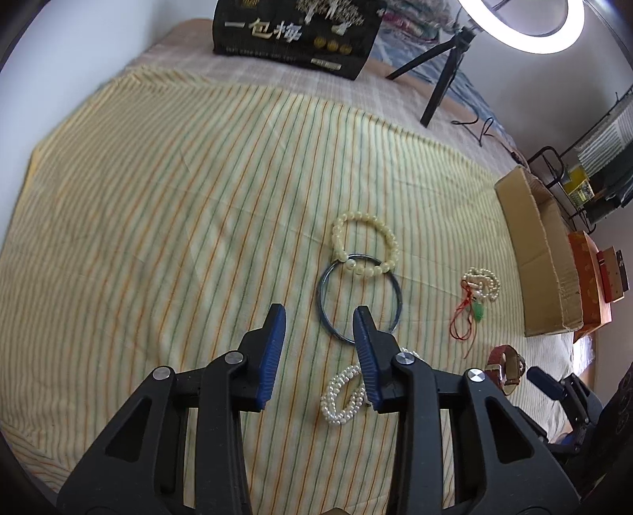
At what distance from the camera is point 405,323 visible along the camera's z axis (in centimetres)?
17.8

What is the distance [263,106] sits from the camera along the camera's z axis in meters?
0.218

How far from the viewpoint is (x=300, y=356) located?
0.145 metres

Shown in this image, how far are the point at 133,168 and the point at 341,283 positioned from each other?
0.625 ft

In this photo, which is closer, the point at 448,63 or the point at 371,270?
the point at 371,270

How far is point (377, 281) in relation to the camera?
183 millimetres

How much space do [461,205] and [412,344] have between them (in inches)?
7.39

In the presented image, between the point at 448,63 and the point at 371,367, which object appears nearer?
the point at 371,367

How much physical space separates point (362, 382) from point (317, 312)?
60mm

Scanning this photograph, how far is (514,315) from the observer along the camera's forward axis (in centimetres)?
22.3

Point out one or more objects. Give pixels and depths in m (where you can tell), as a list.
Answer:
- striped yellow cloth (158, 197): 0.150 m
- dark blue bangle (359, 298)
- cream bead bracelet (364, 249)

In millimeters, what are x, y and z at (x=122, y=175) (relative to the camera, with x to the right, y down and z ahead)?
(-158, -60, 144)

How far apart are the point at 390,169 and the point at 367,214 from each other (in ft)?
0.248

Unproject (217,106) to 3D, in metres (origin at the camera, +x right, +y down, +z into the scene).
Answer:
(-0.101, -0.144, 0.199)

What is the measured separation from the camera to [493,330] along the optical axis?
0.203 m

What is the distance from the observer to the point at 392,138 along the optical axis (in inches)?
10.51

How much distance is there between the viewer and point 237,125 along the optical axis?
19.8 cm

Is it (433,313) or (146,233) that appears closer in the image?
(146,233)
